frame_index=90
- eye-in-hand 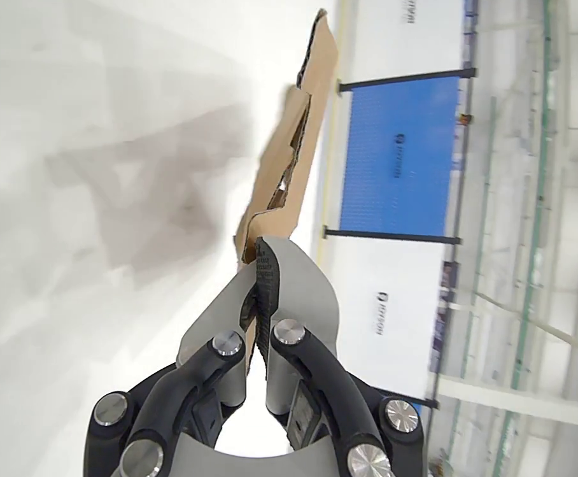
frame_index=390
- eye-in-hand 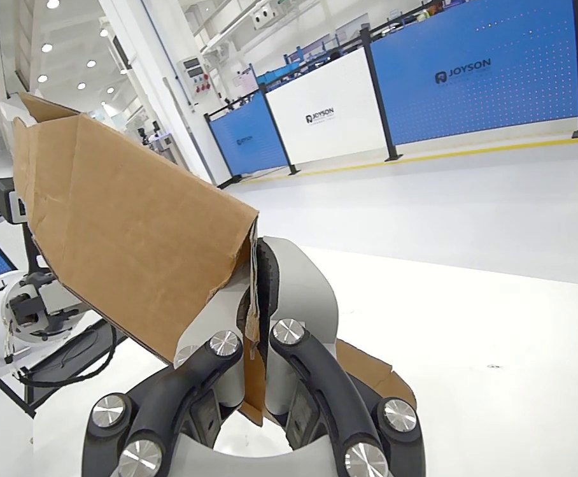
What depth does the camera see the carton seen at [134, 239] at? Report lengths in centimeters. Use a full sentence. The picture puts the carton seen at [134, 239] at a depth of 11 centimetres.
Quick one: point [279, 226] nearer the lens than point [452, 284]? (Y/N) N
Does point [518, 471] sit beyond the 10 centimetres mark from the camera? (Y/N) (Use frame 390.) Y
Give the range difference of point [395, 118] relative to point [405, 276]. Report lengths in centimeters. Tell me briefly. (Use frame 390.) Depth-wise, point [395, 118] exceeds point [405, 276] by 236 centimetres.
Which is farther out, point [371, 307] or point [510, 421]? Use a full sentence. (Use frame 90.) Comparing point [371, 307] with point [510, 421], the object at greater depth is point [510, 421].
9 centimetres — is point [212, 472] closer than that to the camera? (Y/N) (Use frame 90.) Y
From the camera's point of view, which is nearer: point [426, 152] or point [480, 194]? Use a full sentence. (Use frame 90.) Out of point [426, 152] and point [480, 194], closest to the camera is point [426, 152].
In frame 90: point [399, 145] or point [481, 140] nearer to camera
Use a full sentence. Of point [399, 145] and point [481, 140], nearest the camera position is point [399, 145].
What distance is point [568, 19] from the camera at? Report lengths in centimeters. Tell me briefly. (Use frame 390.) The camera is separated from point [568, 19] by 185 centimetres.
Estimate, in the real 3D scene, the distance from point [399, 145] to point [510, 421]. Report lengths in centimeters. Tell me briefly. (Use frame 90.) Straight-line distance, point [399, 145] to point [510, 421]: 460 centimetres.
